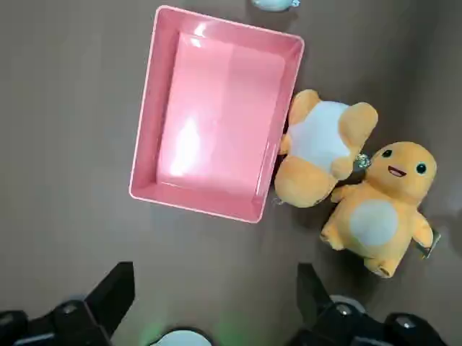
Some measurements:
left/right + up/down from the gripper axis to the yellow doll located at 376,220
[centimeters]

26.0 centimetres right and 7.0 centimetres down

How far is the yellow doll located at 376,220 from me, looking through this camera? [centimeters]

49.7 centimetres

